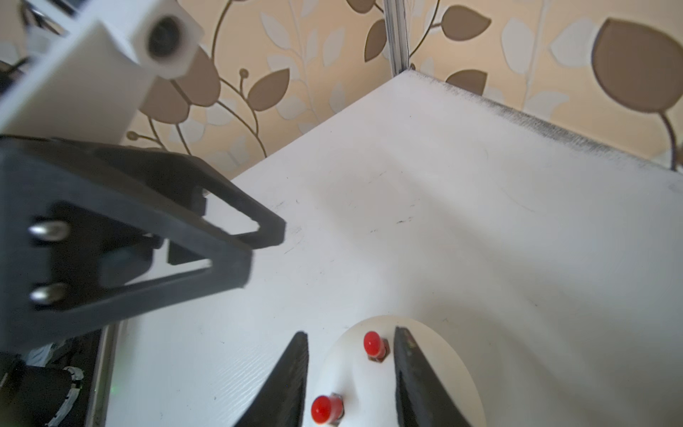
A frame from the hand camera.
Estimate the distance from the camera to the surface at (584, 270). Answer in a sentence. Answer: In this image, the depth of the surface at (584, 270) is roughly 244 mm.
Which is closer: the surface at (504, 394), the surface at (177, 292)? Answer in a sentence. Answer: Comparing the surface at (504, 394) with the surface at (177, 292), the nearer to the camera is the surface at (177, 292).
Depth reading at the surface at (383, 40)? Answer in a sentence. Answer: The range from the camera to the surface at (383, 40) is 585 mm.
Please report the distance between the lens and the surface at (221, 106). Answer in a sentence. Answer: The distance from the camera to the surface at (221, 106) is 493 mm.
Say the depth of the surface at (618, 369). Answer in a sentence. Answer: The distance from the camera to the surface at (618, 369) comes out to 198 mm.
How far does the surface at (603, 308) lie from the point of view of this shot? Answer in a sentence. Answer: Measured from the camera, the surface at (603, 308) is 223 mm away.
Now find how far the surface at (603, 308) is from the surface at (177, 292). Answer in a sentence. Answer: Measured point to point, the surface at (177, 292) and the surface at (603, 308) are 338 mm apart.
